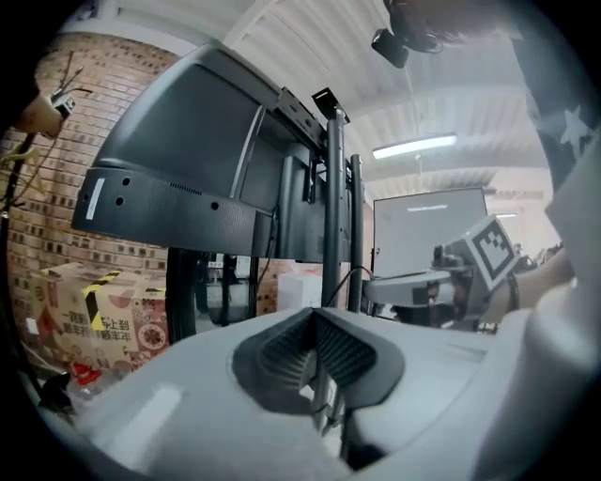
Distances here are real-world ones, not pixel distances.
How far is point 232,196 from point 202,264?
32.3 cm

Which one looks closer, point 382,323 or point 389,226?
point 382,323

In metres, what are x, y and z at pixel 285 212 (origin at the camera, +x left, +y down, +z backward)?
(0.048, -0.070, -0.357)

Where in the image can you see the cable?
(349, 273)

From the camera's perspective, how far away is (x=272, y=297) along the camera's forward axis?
3.672 ft

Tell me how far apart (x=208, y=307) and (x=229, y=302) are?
0.284 ft

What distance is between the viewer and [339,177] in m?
0.38

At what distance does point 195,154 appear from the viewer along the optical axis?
0.649ft

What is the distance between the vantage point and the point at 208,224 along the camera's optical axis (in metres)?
0.21

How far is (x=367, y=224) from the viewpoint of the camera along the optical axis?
333.3 cm

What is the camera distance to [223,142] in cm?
23.8

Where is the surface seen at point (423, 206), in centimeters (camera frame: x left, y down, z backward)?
(-123.6, -35.2, -118.7)

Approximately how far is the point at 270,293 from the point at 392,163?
3.03 meters

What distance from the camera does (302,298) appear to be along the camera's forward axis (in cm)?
89.1

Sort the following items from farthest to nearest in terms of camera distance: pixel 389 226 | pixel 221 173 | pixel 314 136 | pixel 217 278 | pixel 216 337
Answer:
pixel 389 226, pixel 217 278, pixel 314 136, pixel 221 173, pixel 216 337

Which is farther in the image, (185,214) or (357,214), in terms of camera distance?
(357,214)

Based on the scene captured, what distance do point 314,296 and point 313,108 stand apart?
2067 millimetres

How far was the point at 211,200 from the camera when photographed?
21.2 cm
